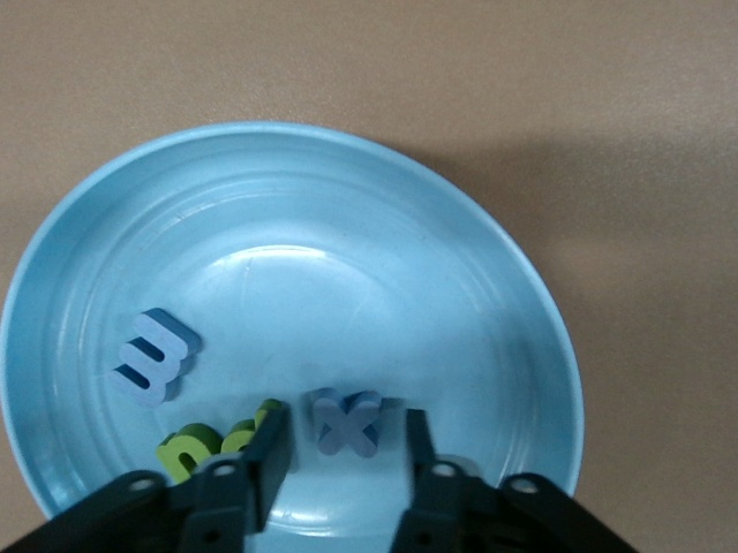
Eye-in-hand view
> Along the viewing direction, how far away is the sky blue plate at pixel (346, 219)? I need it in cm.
It's about 14.9 centimetres away.
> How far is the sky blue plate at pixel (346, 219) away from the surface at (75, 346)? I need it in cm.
Looks like 11.6 centimetres.
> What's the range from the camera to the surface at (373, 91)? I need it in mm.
Around 146 millimetres.
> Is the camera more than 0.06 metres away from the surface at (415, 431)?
yes
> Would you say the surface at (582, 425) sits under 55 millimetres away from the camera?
no
